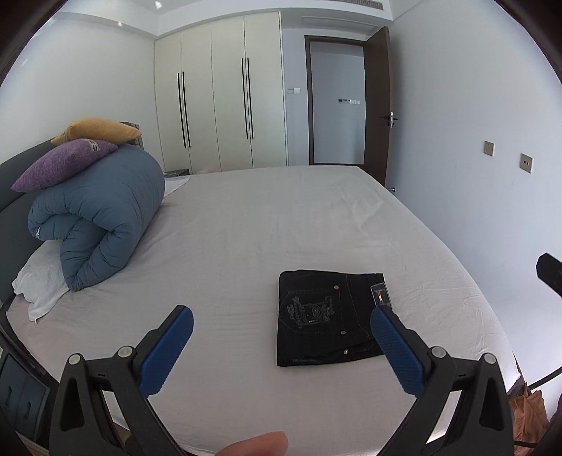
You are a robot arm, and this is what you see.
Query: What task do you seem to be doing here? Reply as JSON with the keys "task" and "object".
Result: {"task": "folding or handling a garment on a bed", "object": "black folded cloth"}
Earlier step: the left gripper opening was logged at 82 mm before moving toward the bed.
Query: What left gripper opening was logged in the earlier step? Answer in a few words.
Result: 82 mm
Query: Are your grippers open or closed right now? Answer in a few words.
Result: Open
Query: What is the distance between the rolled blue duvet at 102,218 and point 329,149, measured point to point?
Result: 378.3 cm
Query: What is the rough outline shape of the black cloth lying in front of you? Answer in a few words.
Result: Roughly square
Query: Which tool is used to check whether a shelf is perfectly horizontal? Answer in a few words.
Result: A spirit level
